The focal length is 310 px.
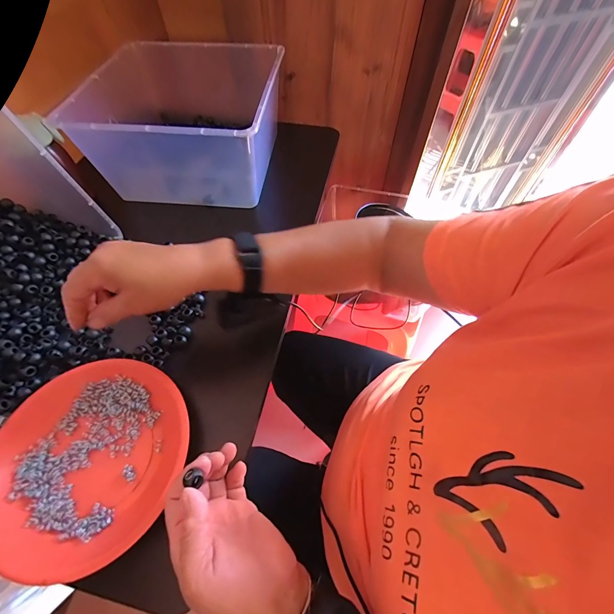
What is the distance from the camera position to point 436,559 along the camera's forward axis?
0.192 meters

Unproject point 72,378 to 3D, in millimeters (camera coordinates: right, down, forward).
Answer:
(-268, 81, 353)

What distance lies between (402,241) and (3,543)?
464mm

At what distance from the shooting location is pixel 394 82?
0.684 m

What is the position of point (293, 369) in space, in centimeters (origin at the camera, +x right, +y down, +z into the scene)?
(-2.7, 12.2, 60.6)

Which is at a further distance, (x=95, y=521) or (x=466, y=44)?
(x=466, y=44)

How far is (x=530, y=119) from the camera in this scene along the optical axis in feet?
2.397

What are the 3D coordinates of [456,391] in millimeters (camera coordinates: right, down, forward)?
(111, 63, 229)

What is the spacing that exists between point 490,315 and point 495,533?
0.451 ft

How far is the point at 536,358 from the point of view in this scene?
0.623 ft

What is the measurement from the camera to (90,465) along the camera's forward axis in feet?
1.057

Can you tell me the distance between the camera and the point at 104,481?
12.38 inches

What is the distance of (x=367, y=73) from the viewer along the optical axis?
2.200 ft

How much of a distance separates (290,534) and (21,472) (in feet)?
1.256

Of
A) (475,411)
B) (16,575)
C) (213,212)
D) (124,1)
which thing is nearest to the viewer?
(475,411)

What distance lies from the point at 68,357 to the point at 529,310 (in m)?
0.474

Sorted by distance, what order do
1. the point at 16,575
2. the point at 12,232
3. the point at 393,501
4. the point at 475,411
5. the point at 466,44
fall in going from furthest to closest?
the point at 466,44 → the point at 12,232 → the point at 16,575 → the point at 393,501 → the point at 475,411

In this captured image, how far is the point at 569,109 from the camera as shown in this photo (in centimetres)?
73.0

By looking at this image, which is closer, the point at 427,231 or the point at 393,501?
the point at 393,501

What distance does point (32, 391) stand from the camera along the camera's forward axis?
1.160 feet

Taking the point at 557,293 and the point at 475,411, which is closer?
the point at 557,293

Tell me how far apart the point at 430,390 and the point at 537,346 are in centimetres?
8.2

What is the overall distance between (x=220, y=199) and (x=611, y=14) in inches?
31.69
